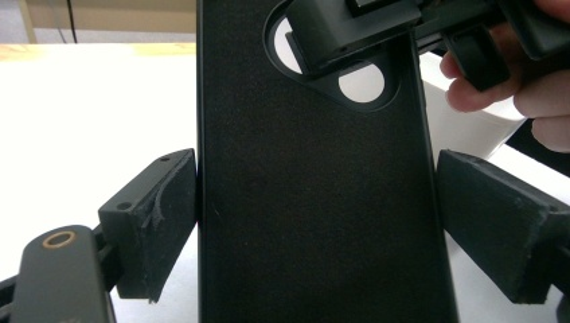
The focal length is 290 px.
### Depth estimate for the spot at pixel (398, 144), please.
Approximately 9.4 centimeters.

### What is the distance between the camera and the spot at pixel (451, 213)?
Approximately 8.6 centimeters.

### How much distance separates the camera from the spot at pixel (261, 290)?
Approximately 8.1 centimeters.

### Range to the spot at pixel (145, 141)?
Approximately 23.2 centimeters.

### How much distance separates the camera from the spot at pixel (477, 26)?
Approximately 12.3 centimeters.

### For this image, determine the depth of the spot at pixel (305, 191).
Approximately 9.0 centimeters.

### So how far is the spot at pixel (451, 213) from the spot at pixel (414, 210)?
Approximately 1.0 centimeters.

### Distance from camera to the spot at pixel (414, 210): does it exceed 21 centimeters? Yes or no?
No.

